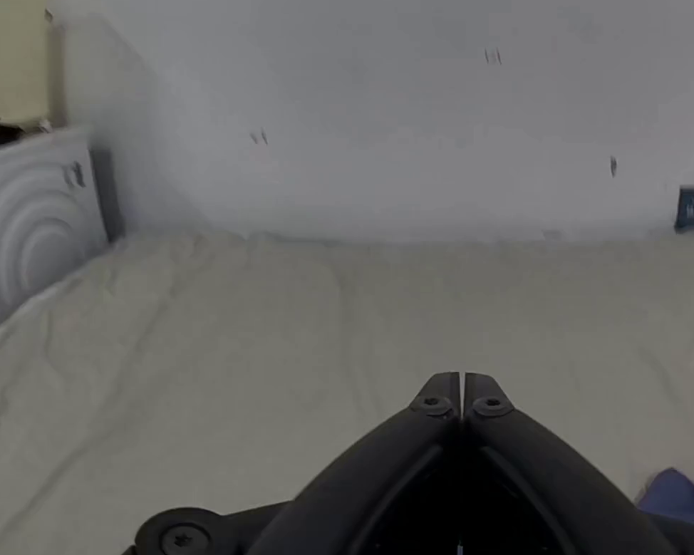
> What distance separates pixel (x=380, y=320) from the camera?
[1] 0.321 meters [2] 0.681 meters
2
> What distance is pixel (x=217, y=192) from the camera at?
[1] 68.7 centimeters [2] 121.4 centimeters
2
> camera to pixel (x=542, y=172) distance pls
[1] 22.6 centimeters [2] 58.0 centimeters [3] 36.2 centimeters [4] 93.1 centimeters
4
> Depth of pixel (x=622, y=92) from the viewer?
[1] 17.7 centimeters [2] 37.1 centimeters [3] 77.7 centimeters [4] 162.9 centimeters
3
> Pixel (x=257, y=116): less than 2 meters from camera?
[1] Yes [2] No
1
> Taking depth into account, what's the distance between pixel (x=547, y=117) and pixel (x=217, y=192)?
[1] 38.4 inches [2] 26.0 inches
1
